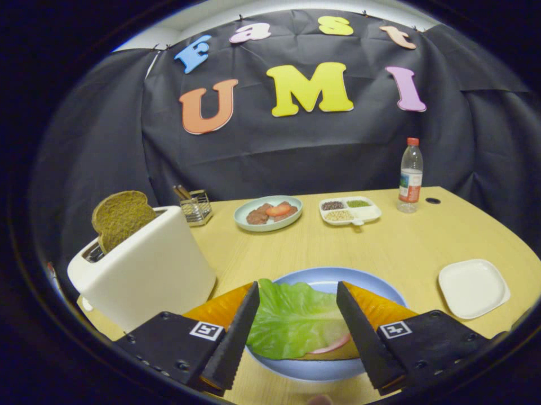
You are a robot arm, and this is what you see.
Is it the spot at 165,281 or the spot at 291,82 that's closer to the camera?
Answer: The spot at 165,281
Given the spot at 455,223 and the blue plate at 327,278, return the one closer to the camera.
Answer: The blue plate at 327,278
How far off is the spot at 320,269 from whoever took this picture? Use cm.
Answer: About 25.1cm
Distance, the blue plate at 327,278 to the spot at 455,223? Use cm.
Answer: About 41.0cm
From where this photo was taken, how far away is the spot at 394,104? Use cm.
Answer: About 55.6cm
For this image, determine the depth of the spot at 276,139. Use cm.
Answer: About 74.1cm
What's the camera's distance to the spot at 297,144? Use cm.
Answer: About 73.2cm
